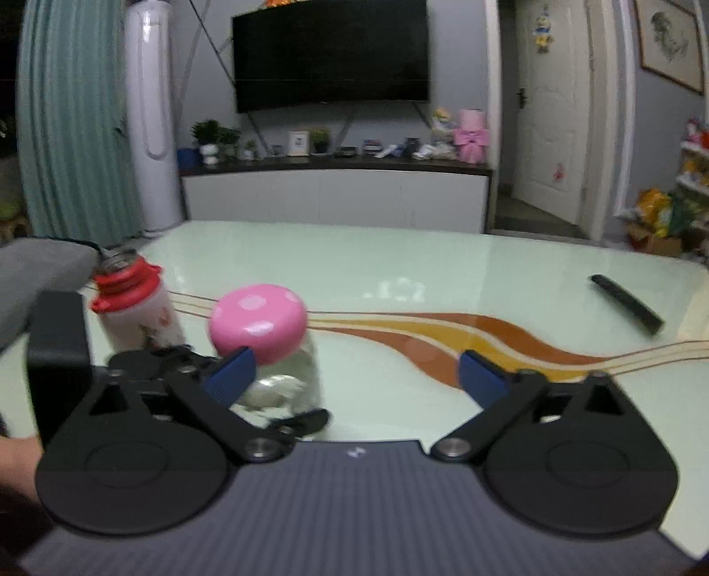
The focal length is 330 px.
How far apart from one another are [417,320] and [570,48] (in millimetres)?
2453

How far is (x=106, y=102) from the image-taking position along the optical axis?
1556 mm

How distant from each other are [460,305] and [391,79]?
162.0cm

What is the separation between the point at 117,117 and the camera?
1.675 metres

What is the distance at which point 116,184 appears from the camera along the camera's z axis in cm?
184.3

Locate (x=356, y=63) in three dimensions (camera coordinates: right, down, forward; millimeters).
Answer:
(1, -1181, 1568)

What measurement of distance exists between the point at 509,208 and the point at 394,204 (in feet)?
3.996

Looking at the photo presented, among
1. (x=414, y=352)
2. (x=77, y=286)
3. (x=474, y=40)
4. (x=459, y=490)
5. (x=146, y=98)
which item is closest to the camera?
(x=459, y=490)

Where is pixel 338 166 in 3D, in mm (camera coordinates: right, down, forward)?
(-95, -570, 1667)

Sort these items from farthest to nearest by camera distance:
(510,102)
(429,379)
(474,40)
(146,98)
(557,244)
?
1. (510,102)
2. (146,98)
3. (474,40)
4. (557,244)
5. (429,379)

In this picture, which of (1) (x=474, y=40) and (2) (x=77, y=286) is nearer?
(2) (x=77, y=286)

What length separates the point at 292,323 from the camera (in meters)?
0.179

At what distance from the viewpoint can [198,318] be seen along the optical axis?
393 mm

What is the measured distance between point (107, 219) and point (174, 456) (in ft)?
8.214

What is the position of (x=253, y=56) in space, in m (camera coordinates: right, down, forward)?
(-0.636, -1.356, 1.637)

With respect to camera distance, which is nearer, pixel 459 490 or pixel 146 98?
pixel 459 490

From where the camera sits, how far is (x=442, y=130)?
162.9 centimetres

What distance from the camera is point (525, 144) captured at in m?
2.296

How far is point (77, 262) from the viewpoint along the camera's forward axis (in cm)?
74.1

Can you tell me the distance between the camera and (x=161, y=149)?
6.122 ft

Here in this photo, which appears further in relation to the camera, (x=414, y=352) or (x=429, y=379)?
(x=414, y=352)

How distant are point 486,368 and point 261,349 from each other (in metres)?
0.114

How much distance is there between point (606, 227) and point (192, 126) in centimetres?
293.0
